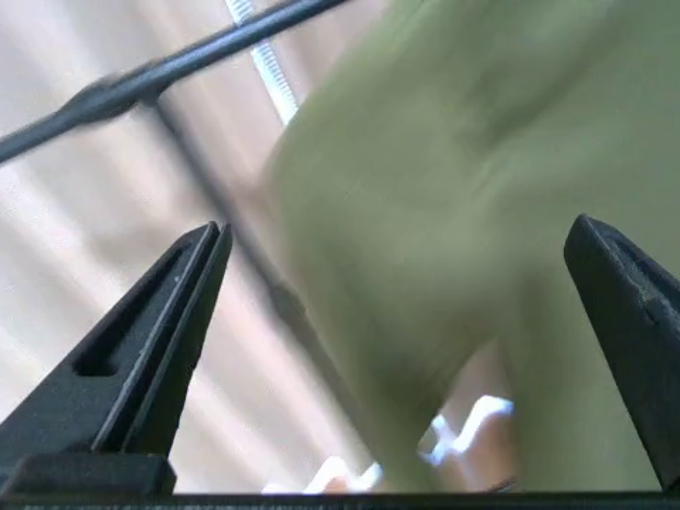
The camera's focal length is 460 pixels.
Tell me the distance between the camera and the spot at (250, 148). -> 0.749 m
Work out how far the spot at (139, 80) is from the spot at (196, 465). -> 0.965 m
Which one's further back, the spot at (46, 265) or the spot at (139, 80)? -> the spot at (46, 265)
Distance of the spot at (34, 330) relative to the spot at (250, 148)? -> 0.514 m
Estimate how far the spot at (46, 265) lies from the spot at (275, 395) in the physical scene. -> 0.539 m
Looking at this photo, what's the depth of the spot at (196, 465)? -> 1.100 m
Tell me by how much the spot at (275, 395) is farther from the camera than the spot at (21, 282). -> 0.275 m
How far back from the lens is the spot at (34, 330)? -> 0.842 m
